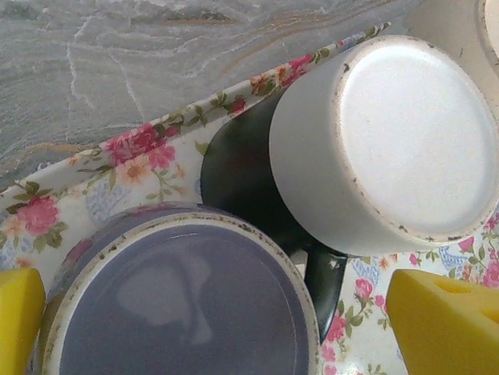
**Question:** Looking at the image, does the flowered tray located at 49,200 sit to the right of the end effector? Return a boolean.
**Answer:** false

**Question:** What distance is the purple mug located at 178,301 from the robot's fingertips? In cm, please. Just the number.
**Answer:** 1.0

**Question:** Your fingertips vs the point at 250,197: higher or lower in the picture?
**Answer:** lower

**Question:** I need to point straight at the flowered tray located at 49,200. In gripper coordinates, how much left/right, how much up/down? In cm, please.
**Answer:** left 7.8, then down 2.1

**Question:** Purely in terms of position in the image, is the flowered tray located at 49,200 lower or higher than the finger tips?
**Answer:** higher

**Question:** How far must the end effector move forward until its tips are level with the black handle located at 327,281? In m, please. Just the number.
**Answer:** 0.030

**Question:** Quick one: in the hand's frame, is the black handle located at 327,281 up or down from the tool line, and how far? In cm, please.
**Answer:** down 2.6

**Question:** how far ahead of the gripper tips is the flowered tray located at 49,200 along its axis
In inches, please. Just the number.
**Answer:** 2.9

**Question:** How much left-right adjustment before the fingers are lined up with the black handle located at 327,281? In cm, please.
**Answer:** right 4.1

